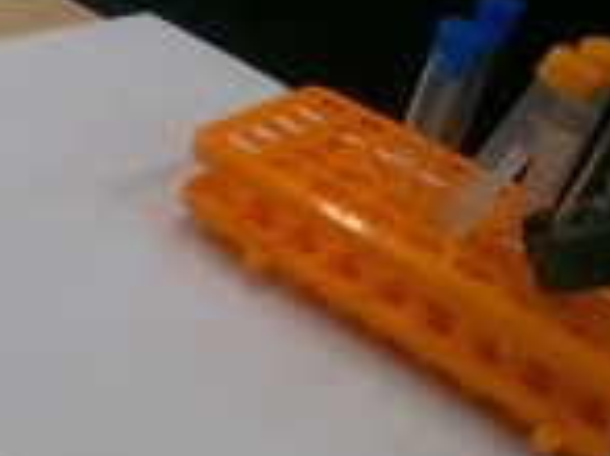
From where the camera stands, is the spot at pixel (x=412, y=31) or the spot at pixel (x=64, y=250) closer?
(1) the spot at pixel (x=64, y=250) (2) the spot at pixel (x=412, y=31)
(1) the spot at pixel (x=64, y=250)
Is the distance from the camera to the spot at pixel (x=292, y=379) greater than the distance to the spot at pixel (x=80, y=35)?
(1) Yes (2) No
(2) No
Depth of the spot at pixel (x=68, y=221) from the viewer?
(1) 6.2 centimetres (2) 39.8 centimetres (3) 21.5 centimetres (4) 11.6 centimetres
(2) 39.8 centimetres
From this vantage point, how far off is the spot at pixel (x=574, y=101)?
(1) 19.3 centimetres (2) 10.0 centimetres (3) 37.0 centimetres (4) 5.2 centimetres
(3) 37.0 centimetres
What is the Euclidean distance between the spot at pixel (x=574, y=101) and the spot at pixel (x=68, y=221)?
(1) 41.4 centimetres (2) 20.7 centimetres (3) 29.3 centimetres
(2) 20.7 centimetres
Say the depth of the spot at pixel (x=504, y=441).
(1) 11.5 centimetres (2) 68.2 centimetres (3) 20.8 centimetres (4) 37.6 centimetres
(4) 37.6 centimetres
